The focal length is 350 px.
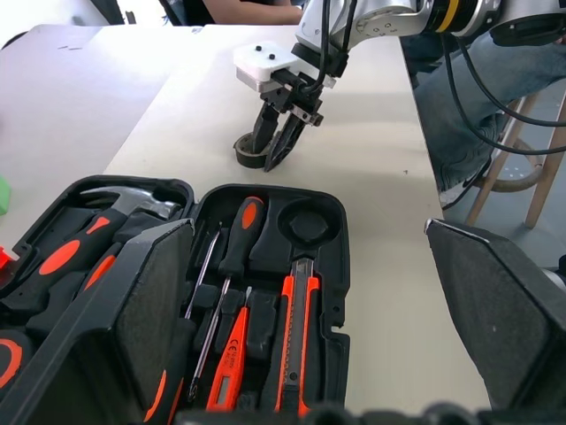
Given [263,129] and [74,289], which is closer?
[74,289]

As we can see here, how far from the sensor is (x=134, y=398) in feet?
0.221

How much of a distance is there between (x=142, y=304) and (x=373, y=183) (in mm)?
337

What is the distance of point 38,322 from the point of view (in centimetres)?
25.3

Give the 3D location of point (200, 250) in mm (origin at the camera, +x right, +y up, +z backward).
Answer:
(-70, -32, -302)

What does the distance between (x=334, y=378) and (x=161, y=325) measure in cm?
18.6

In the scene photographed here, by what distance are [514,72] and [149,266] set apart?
0.834 m

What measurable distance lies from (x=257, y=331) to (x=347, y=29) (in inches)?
10.49

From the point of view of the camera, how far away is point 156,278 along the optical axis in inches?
2.95

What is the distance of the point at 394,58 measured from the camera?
566 millimetres

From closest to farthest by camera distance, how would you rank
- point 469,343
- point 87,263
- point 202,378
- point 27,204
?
point 469,343 → point 202,378 → point 87,263 → point 27,204

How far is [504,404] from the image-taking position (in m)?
0.068

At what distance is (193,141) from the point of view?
0.434 m

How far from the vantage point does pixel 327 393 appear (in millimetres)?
226

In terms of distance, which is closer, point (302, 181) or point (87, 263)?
point (87, 263)

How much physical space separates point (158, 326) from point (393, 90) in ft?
1.652

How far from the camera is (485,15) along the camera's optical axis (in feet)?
1.043

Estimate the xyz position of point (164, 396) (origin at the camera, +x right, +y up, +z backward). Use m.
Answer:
(-0.073, -0.114, -0.218)

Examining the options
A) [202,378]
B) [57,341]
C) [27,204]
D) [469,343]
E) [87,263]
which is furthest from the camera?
[27,204]

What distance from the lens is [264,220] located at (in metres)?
0.325

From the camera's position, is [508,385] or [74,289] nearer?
[508,385]

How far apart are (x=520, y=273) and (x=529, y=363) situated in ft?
0.053

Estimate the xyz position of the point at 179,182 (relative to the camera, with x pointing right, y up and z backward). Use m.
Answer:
(-0.101, 0.030, -0.344)
